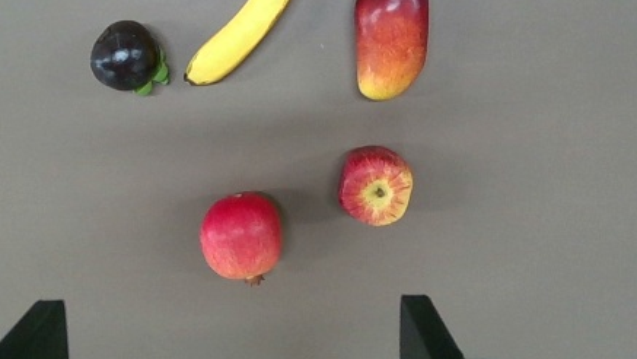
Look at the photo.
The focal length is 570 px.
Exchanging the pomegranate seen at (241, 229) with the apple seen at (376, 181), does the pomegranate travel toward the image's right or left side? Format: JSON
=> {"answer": "right"}
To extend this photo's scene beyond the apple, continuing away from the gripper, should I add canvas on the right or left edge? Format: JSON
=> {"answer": "right"}
